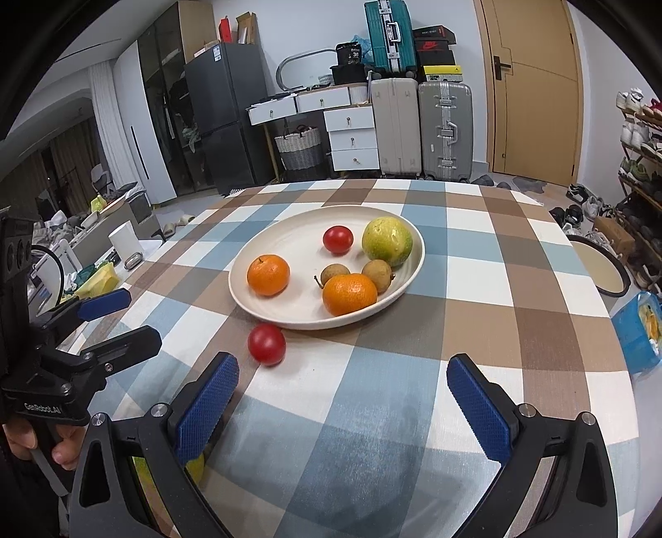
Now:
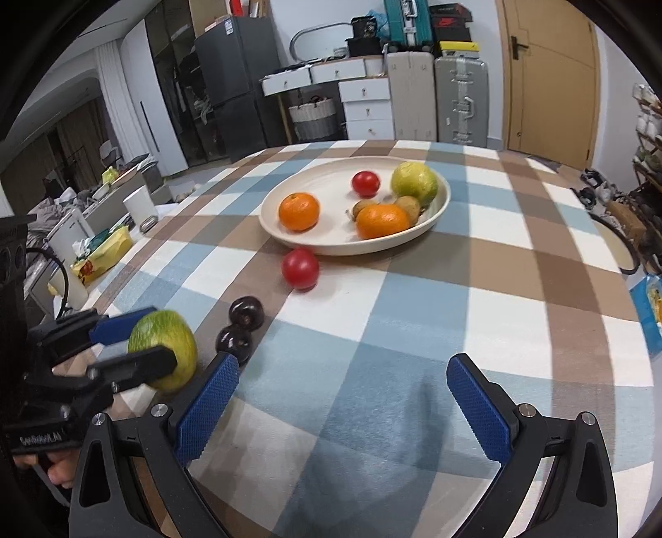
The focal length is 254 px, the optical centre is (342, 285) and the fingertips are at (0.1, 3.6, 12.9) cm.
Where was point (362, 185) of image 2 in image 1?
[333, 242]
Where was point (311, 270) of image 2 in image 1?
[276, 347]
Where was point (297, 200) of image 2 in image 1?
[265, 265]
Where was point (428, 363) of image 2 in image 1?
[395, 447]
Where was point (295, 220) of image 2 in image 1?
[263, 286]
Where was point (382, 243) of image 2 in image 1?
[349, 318]
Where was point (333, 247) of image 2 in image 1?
[298, 324]
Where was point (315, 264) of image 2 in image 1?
[280, 340]
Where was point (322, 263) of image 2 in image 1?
[288, 337]
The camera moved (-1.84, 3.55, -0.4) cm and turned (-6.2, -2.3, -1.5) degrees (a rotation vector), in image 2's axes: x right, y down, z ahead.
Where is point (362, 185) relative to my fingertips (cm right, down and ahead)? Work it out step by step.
In image 1: (333, 242)
Lens distortion: too large to triangulate
Depth by eye ≈ 26.1 cm
Right of the camera ≈ 2.1 cm
Down from the camera ≈ -10.9 cm
Offset = (right, down, depth) - fingertips = (2.1, -10.9, 26.1) - (0.1, 3.6, 12.9) = (2.0, -14.5, 13.2) cm
Between the fingers? no
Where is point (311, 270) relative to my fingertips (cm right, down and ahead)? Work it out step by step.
In image 1: (276, 347)
Lens distortion: too large to triangulate
Depth by eye ≈ 17.9 cm
Right of the camera = (x - centre x) · depth / focal length = (311 - 342) · 17.9 / 254 = -2.2 cm
Down from the camera = (y - centre y) · depth / focal length = (270 - 285) · 17.9 / 254 = -1.1 cm
Offset = (right, down, depth) - fingertips = (-2.2, -1.1, 17.9) - (0.1, 3.6, 12.9) = (-2.3, -4.7, 5.0) cm
Between the fingers? no
